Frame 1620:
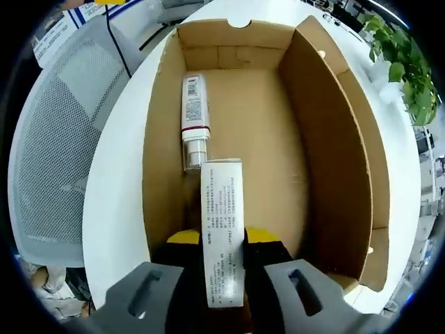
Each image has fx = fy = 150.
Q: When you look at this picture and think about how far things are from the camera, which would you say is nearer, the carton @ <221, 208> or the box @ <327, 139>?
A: Should be the carton.
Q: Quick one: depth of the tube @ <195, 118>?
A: The depth is 13.7 centimetres.
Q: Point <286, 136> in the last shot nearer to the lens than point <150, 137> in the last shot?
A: no
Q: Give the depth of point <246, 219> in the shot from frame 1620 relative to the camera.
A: Roughly 14.3 centimetres.
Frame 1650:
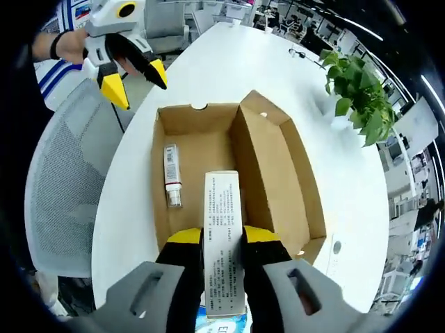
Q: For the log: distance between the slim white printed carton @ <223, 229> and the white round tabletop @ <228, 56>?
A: The distance is about 66.7 centimetres.
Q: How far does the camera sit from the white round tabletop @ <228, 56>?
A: Approximately 51.3 centimetres.
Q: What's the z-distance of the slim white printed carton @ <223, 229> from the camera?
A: Looks like 9.5 centimetres.
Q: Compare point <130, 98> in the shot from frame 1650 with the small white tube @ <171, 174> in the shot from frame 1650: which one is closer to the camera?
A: The small white tube @ <171, 174> in the shot from frame 1650.
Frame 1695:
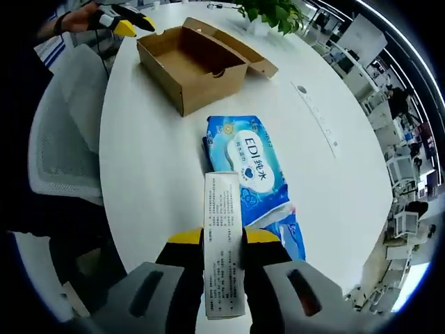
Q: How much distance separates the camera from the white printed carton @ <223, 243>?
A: Approximately 9.0 centimetres.
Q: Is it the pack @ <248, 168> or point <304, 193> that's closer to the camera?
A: It's the pack @ <248, 168>.
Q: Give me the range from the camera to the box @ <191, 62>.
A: I'd estimate 33.8 centimetres.
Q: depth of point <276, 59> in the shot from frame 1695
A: Maybe 43.6 centimetres.
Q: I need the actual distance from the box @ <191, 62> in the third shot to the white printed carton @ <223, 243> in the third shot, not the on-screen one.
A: Somewhere around 43.3 centimetres.
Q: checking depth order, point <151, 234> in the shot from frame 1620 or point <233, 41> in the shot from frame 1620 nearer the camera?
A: It's point <151, 234> in the shot from frame 1620.
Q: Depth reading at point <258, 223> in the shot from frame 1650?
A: 21.8 centimetres from the camera.
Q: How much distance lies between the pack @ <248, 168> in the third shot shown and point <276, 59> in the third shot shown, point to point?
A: Looks like 49.5 centimetres.
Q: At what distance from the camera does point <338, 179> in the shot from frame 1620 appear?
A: About 10.5 centimetres.
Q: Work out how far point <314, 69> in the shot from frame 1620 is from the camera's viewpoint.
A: I'd say 11.0 centimetres.
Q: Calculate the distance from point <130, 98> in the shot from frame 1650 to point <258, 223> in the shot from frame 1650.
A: They're about 173.0 centimetres apart.
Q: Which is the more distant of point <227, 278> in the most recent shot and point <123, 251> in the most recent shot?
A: point <123, 251> in the most recent shot
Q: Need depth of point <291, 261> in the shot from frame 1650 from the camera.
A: The depth is 5.8 centimetres.
